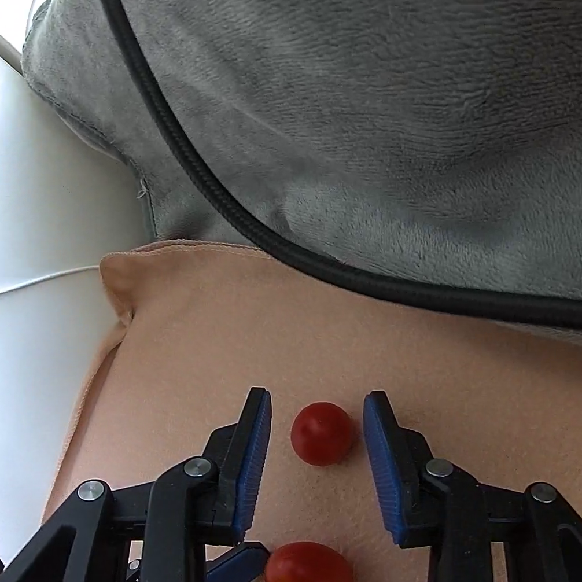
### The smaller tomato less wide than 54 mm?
Yes.

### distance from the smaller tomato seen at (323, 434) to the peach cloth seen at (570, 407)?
Roughly 90 mm.

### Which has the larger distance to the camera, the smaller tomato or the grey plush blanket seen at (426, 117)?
The smaller tomato.

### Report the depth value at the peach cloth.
Roughly 96 mm.

